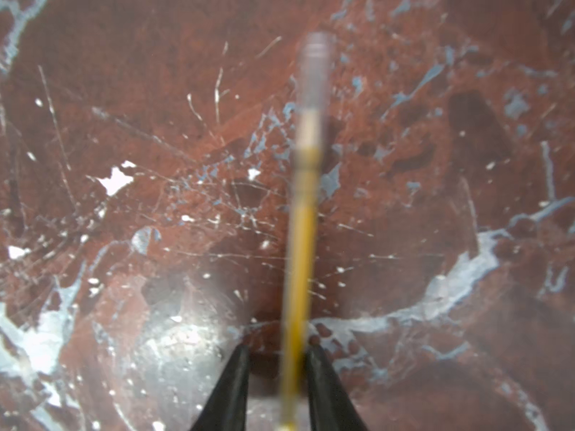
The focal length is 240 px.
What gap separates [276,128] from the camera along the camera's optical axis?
8.7 cm

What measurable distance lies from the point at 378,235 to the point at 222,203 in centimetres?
5.9

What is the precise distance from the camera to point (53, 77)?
8.4 centimetres

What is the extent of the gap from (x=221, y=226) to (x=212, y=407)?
52 mm

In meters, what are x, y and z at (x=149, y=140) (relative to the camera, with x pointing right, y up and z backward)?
(-0.051, 0.026, -0.087)

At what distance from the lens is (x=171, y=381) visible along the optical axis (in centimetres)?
9.8

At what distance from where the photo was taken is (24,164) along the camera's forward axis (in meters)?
0.088

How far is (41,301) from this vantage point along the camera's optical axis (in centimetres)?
9.4

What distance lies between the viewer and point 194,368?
0.098m

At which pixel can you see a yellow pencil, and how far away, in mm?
[299, 261], 93 mm

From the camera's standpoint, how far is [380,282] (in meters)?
0.094

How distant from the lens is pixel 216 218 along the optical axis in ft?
0.297

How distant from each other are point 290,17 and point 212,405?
11.4cm

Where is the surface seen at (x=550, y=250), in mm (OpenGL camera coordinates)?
(96, -12, -93)

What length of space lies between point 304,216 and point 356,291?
33mm
